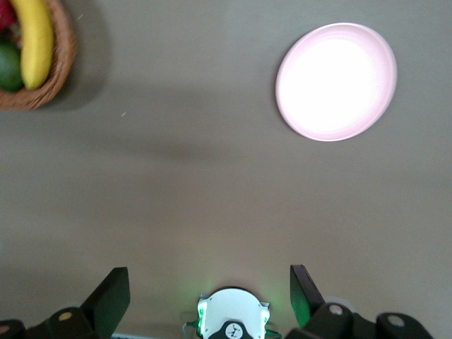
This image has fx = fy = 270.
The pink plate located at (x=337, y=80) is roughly 206 millimetres across.
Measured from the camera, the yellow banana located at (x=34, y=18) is 428 millimetres away.
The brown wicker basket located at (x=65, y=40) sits 434 millimetres from the camera.
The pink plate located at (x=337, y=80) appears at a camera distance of 484 millimetres.
